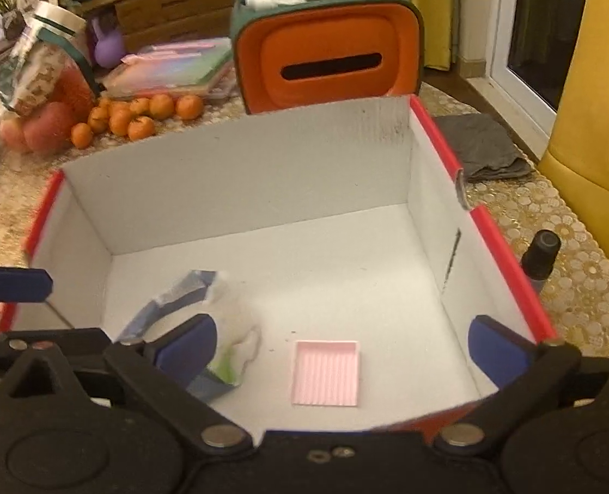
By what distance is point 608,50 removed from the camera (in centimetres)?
25.5

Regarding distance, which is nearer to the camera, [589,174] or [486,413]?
[486,413]

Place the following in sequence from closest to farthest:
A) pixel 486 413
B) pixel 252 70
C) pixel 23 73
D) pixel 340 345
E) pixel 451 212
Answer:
1. pixel 486 413
2. pixel 451 212
3. pixel 340 345
4. pixel 252 70
5. pixel 23 73

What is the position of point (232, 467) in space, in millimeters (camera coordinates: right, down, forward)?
(-11, 32, 52)

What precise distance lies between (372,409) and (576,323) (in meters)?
0.163

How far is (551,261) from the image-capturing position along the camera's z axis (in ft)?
0.747

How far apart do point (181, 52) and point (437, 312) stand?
0.496 metres

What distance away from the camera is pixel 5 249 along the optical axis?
38.6 cm

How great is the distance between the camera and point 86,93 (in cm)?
49.7

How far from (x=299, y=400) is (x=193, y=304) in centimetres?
9.0

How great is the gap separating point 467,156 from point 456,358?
21.1 centimetres

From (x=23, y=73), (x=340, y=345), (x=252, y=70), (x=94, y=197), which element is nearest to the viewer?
(x=340, y=345)

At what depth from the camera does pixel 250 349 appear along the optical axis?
0.271m

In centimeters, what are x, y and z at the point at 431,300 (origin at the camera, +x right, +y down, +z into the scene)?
(9.0, 3.9, 28.0)

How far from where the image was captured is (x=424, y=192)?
281mm

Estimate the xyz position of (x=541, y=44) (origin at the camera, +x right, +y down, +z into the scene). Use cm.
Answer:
(93.2, -80.8, 126.6)

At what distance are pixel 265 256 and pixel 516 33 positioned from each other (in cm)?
139.4

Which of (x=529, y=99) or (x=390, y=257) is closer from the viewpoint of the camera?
(x=390, y=257)

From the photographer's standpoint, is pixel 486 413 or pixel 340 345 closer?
pixel 486 413

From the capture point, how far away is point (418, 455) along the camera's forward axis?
53 millimetres

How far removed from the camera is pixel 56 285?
247mm

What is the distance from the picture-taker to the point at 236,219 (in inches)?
13.17

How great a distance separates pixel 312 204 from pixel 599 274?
24.9 centimetres
